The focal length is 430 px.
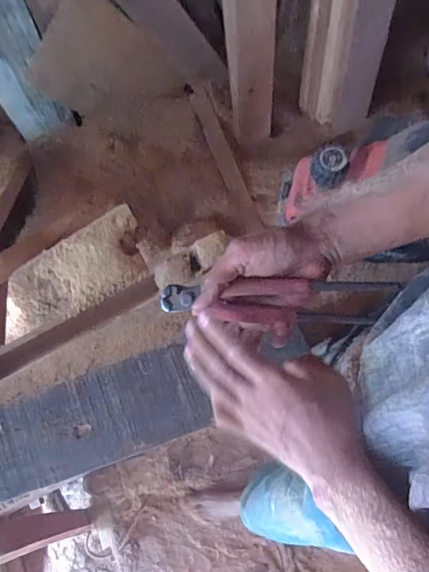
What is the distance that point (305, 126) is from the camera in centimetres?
134.3

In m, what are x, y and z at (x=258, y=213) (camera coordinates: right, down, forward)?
(0.111, -0.172, 1.254)

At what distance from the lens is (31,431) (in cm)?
45.6

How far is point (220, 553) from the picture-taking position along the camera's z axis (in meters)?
1.07

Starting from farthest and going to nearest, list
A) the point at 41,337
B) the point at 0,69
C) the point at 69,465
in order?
the point at 0,69, the point at 41,337, the point at 69,465

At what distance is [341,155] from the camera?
528 millimetres

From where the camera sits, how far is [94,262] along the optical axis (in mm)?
611

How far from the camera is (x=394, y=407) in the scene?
1.015ft

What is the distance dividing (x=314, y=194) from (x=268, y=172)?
2.544 ft

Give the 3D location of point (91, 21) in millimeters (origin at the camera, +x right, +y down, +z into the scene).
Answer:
(-286, -571, 1125)

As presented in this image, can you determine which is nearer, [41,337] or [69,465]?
[69,465]

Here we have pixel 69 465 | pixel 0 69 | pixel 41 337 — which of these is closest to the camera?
pixel 69 465

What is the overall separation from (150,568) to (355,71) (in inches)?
55.25

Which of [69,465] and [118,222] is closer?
[69,465]

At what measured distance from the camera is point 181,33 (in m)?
1.27

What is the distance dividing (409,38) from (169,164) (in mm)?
677

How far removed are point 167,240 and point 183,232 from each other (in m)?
0.05

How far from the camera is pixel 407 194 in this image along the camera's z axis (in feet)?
1.37

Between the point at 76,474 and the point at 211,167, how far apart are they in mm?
989

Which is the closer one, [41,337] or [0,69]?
[41,337]

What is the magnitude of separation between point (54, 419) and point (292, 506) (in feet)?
1.24

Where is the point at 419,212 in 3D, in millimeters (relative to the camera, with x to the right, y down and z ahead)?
(178, -56, 420)

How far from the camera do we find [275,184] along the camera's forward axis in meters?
1.29
